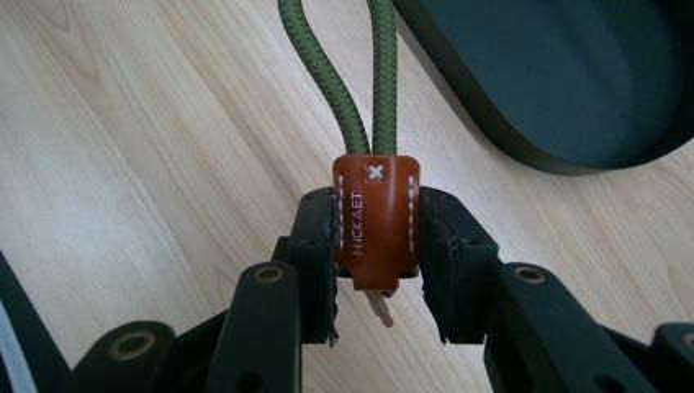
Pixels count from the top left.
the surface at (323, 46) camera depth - 226 mm
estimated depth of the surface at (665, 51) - 232 mm
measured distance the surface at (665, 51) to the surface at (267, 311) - 303 mm
